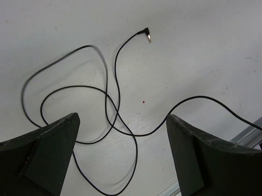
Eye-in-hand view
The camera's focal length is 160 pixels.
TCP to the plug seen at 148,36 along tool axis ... 21.2 cm
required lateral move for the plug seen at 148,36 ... Right
